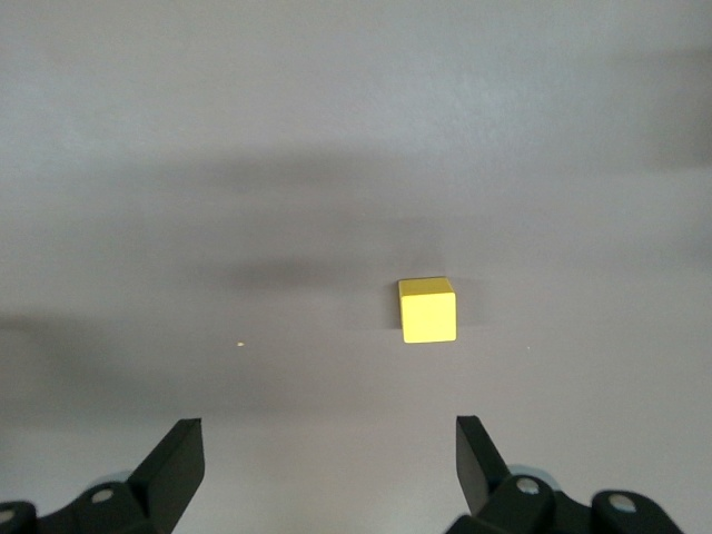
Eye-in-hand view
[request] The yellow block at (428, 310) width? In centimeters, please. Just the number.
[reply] 5.2
